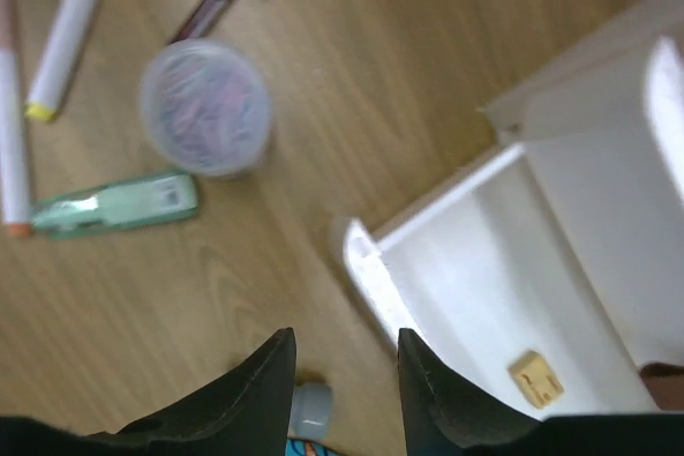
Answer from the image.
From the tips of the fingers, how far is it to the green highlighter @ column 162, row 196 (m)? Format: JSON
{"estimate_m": 0.15}
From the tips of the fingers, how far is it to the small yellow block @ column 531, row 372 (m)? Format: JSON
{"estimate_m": 0.19}
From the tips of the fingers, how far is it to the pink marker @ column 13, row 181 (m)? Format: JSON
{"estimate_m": 0.21}
